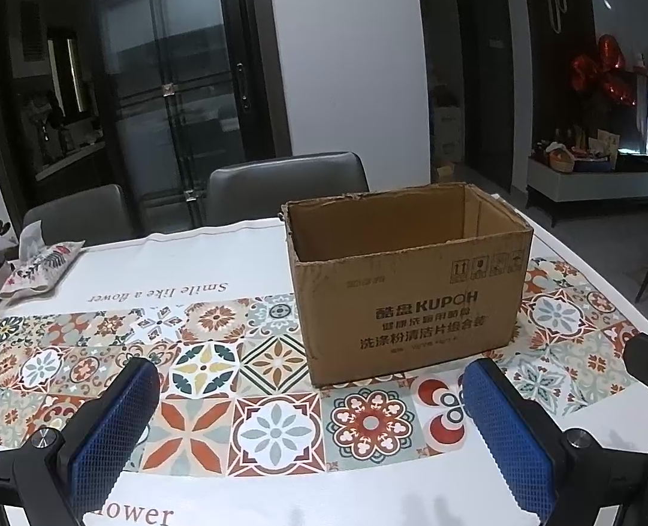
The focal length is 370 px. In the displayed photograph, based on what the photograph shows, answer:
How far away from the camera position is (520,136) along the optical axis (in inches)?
95.61

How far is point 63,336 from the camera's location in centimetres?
47.8

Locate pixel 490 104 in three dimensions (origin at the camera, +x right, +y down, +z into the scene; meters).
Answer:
(1.493, -1.402, 2.833)

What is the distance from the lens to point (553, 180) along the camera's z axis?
2.04m

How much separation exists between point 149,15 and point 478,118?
9.747 ft

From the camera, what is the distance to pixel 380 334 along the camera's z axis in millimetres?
343

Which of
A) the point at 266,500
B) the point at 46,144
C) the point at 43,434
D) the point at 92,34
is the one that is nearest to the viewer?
the point at 43,434

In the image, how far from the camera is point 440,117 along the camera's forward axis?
11.020ft

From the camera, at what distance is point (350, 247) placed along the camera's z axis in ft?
1.49

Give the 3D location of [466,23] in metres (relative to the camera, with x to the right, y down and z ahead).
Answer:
(1.376, -2.259, 2.762)

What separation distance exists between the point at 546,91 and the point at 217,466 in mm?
2816

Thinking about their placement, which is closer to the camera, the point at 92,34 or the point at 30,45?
the point at 92,34

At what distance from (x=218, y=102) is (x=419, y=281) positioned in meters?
1.43

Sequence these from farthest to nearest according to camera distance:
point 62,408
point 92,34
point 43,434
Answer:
1. point 92,34
2. point 62,408
3. point 43,434

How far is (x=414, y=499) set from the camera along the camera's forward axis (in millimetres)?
251

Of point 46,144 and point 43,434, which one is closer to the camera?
point 43,434

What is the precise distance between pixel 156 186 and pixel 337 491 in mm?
1664

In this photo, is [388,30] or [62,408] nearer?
[62,408]

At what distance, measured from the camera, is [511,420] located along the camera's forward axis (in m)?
0.08

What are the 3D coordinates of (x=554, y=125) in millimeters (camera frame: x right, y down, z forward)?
(1700, -993, 2178)

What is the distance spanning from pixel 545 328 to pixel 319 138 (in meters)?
1.25

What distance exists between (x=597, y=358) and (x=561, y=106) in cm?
257.9

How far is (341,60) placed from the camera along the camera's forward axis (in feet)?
4.27
